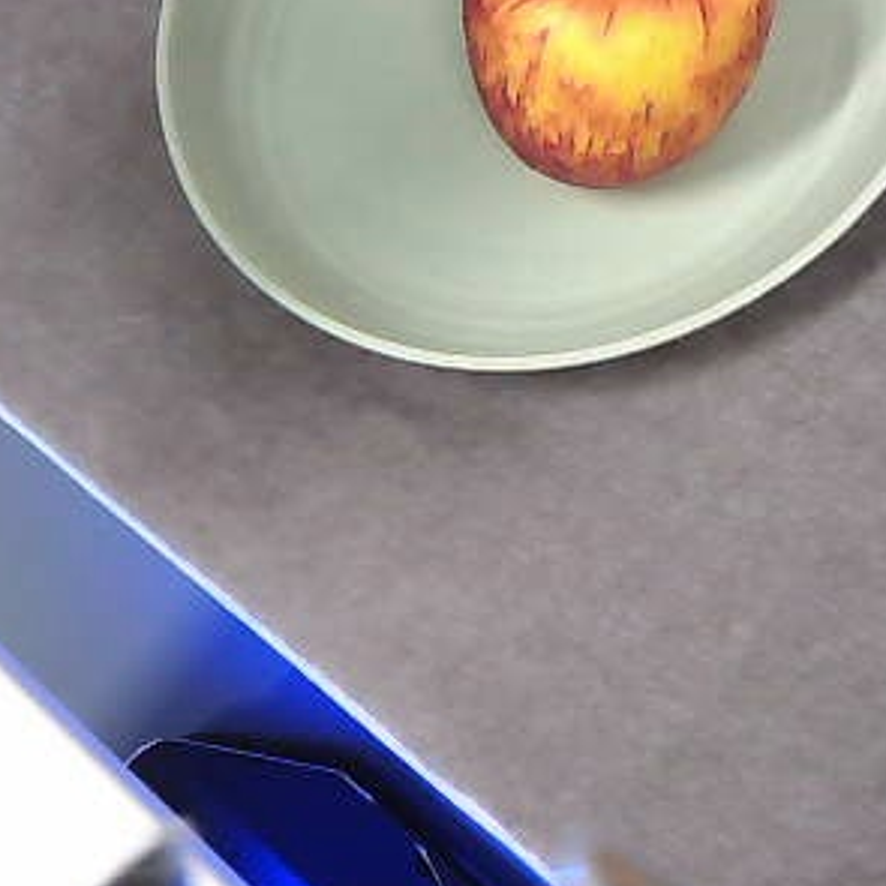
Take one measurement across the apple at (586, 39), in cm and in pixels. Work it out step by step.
Physical span ≈ 6.4 cm
Opposite edges: (467, 39), (764, 39)
Apparent span = 764 - 467 = 297 px
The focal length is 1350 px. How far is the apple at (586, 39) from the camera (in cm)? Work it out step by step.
Depth = focal length · physical span / apparent span = 1350 · 6.4 / 297 = 29.1 cm
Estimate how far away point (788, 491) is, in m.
0.317
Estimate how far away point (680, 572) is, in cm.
31.9
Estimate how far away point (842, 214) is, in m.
0.309
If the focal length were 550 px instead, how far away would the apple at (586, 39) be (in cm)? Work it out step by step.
Depth = focal length · physical span / apparent span = 550 · 6.4 / 297 = 11.9 cm
